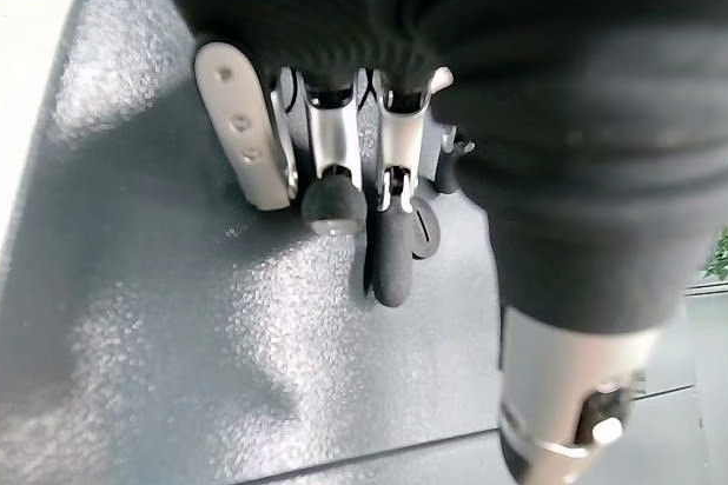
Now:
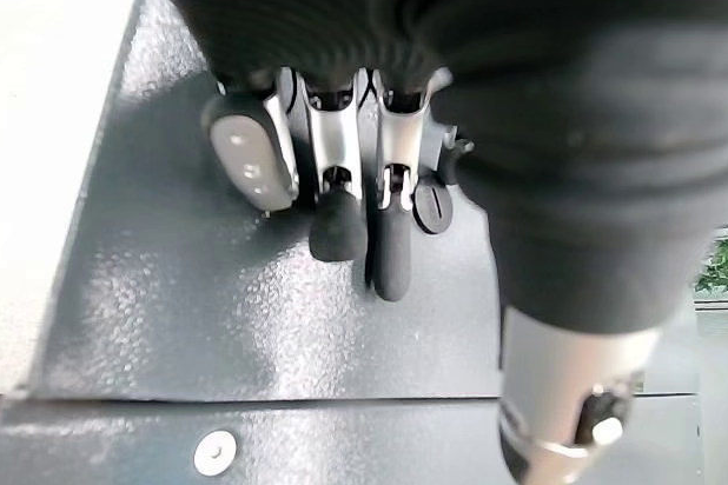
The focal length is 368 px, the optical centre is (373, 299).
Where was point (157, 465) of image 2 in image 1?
out of view
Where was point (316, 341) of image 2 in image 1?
[302, 399]
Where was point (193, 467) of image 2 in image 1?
out of view
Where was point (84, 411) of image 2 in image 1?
out of view
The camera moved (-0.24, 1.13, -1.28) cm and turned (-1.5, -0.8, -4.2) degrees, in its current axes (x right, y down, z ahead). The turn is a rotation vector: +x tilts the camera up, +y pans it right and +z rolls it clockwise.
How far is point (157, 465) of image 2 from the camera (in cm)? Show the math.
Same point in image 1: out of view, so can't triangulate
Depth by eye ~ 9.2 cm
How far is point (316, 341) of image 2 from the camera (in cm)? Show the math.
Same point in image 1: (302, 399)
Lens distortion: small
Corrected for the turn = (302, 399) rotated by (1.5, 0.8, 4.2) degrees = (301, 383)
Shift in y = 383 - 341 = 42 px
Pixels from centre = 383 - 299 = 84 px
Depth = (focal length * move down - pixels from centre * move ahead) / shift = (368 * 1.13 - 84 * (-1.28)) / 42 = (415.84 - (-107.52)) / 42 = 523.36 / 42 = 12.5 cm
